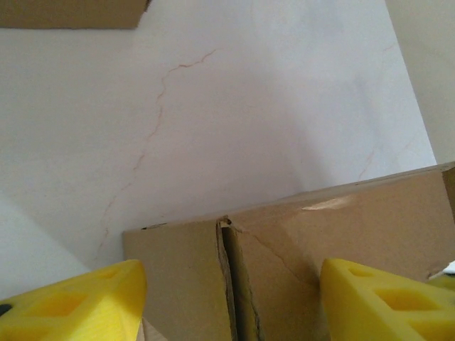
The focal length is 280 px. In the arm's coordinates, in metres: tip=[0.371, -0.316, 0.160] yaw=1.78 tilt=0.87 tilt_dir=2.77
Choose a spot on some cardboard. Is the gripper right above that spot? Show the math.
Cardboard: pixel (18, 13)
Where the gripper would land: (232, 274)
Offset right in the image ~ -0.090 m
Offset up in the image ~ 0.157 m
Image right, in the arm's axes = (cos(yaw), sin(yaw)) = (cos(1.78), sin(1.78)) = (-0.208, 0.978)
Image up, in the arm's axes = (-sin(yaw), cos(yaw)) = (-0.978, -0.208)
Move = offset right * image right + offset up * image up = -0.090 * (-0.208, 0.978) + 0.157 * (-0.978, -0.208) = (-0.135, -0.121) m
Goal = tip + move = (0.371, -0.316) + (-0.135, -0.121) = (0.236, -0.437) m
Distance to move = sqrt((-0.135)**2 + (-0.121)**2) = 0.181 m
Lined up (within 0.02 m)? 0.181 >= 0.02, so no
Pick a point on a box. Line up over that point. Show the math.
Box: pixel (394, 226)
Where the gripper would land: (232, 274)
Offset right in the image ~ 0.079 m
Offset up in the image ~ 0.016 m
Image right, in the arm's axes = (cos(yaw), sin(yaw)) = (cos(1.78), sin(1.78)) = (-0.208, 0.978)
Image up, in the arm's axes = (-sin(yaw), cos(yaw)) = (-0.978, -0.208)
Move = offset right * image right + offset up * image up = 0.079 * (-0.208, 0.978) + 0.016 * (-0.978, -0.208) = (-0.032, 0.074) m
Goal = tip + move = (0.371, -0.316) + (-0.032, 0.074) = (0.339, -0.242) m
Distance to move = sqrt((-0.032)**2 + 0.074**2) = 0.081 m
Lined up to begin with (within 0.02 m)? 0.081 >= 0.02, so no
